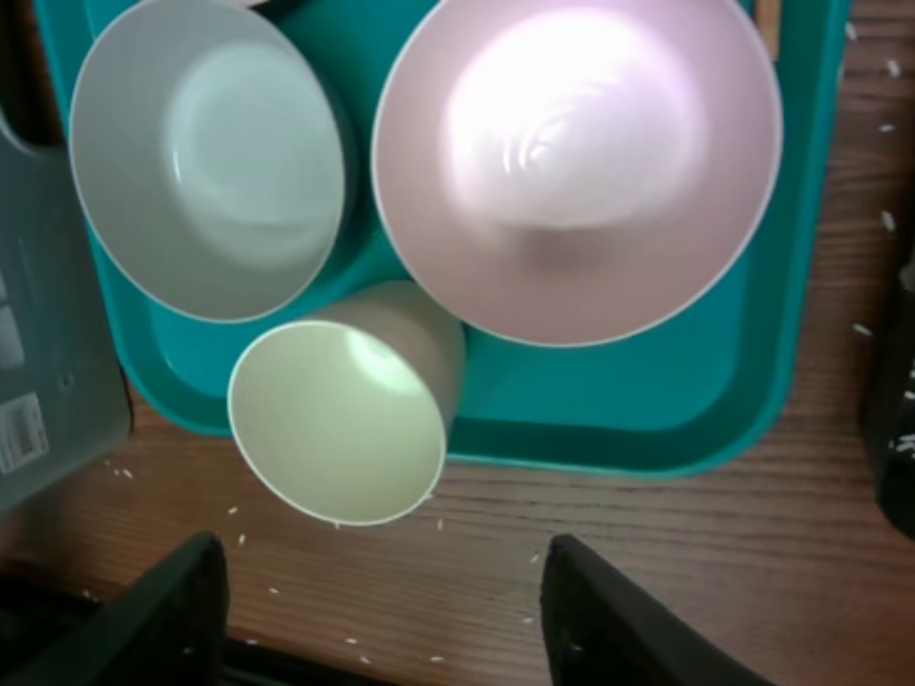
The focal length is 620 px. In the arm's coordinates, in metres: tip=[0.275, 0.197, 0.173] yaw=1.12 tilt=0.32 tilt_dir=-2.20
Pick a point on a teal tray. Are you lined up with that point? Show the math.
Teal tray: pixel (647, 406)
Where the gripper would land: (507, 300)
Error right in the image ≈ 0.055 m
Error up in the image ≈ -0.050 m
Image right, in the arm's axes = (cos(yaw), sin(yaw)) = (cos(1.12), sin(1.12)) = (0.436, 0.900)
Image up, in the arm's axes = (-sin(yaw), cos(yaw)) = (-0.900, 0.436)
Move = error right × image right + error up × image up = 0.055 × (0.436, 0.900) + (-0.050) × (-0.900, 0.436) = (0.069, 0.028) m
Goal = tip + move = (0.275, 0.197) + (0.069, 0.028) = (0.344, 0.225) m
Distance to move = √(0.069² + 0.028²) = 0.074 m
Lined up (within 0.02 m)? 0.074 ≥ 0.02, so no
